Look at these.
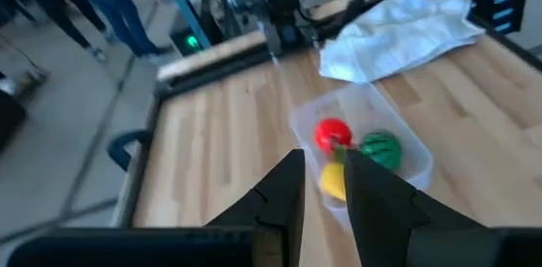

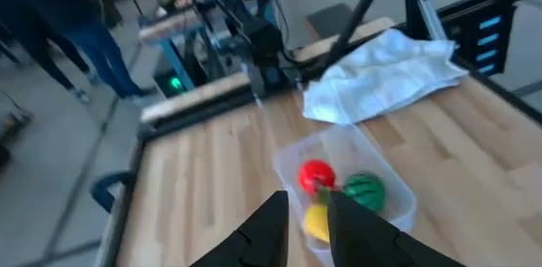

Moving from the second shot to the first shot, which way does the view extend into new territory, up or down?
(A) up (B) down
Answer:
B
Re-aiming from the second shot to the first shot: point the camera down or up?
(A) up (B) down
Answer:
B
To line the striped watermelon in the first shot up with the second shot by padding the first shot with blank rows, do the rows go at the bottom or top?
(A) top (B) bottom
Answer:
A
